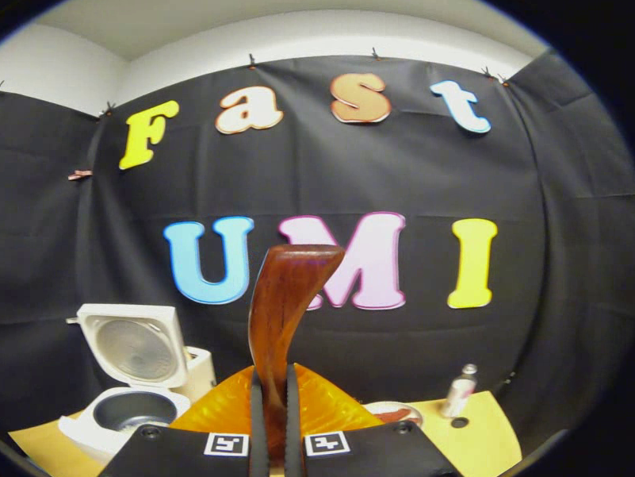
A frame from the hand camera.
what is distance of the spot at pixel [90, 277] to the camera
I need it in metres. 0.705 m
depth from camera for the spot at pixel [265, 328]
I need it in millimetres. 97 mm
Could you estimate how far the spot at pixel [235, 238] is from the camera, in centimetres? 74.5 cm
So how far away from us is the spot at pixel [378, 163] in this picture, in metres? 0.717 m
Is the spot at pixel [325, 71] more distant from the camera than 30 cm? yes
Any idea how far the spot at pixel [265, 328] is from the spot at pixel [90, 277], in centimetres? 108.6 cm
